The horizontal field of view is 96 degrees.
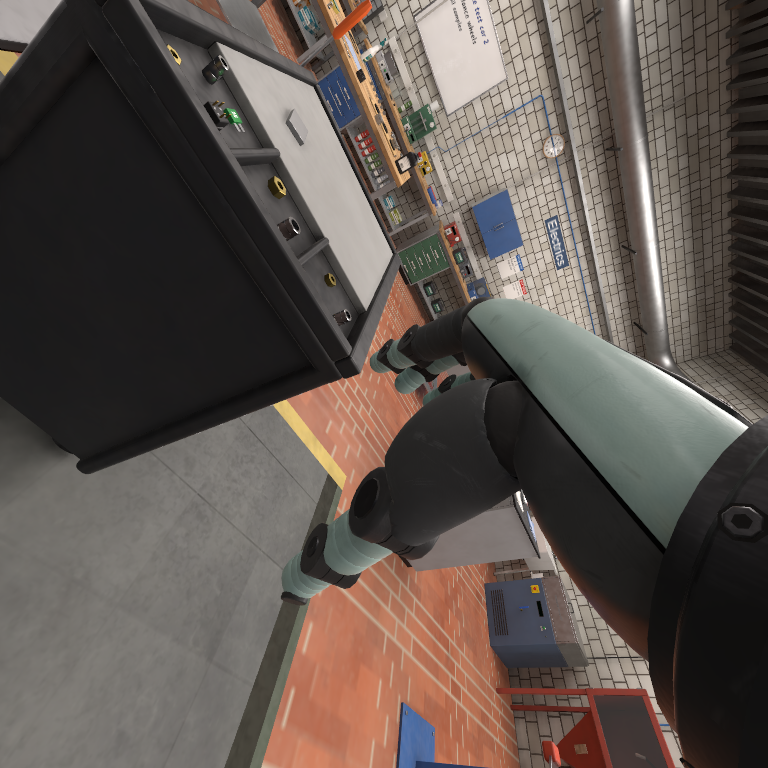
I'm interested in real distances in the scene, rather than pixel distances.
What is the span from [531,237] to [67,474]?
652.3cm

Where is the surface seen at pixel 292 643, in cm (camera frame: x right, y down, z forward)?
(-41.8, 118.5, 157.1)

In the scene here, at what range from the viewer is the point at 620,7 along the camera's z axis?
3.923m

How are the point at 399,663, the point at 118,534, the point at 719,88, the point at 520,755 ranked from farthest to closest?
the point at 719,88 > the point at 520,755 > the point at 399,663 > the point at 118,534

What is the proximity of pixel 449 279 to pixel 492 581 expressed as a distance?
197.47 inches

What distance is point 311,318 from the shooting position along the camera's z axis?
0.598 metres

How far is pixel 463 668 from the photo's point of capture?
10.251 feet

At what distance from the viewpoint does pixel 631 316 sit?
20.784 feet

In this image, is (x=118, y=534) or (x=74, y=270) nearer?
(x=74, y=270)

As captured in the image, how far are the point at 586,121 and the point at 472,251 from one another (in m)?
2.252

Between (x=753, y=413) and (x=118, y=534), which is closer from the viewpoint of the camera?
(x=118, y=534)

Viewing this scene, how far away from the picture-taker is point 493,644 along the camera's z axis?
394.3 cm

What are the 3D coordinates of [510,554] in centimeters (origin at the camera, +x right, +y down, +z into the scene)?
(90.1, 121.4, 245.0)

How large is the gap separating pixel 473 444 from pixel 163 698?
1.569 metres

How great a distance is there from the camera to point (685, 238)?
553.3cm

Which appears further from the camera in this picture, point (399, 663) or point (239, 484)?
point (399, 663)

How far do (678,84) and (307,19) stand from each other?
16.169 ft

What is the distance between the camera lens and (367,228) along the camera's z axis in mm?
1046

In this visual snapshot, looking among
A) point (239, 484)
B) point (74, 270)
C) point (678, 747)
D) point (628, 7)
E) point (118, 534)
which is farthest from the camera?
point (628, 7)

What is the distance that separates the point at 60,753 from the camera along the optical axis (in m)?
0.858

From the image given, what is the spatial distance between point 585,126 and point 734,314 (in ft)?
14.002

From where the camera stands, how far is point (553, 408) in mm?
63

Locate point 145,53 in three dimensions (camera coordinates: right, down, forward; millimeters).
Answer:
(-294, -408, 425)
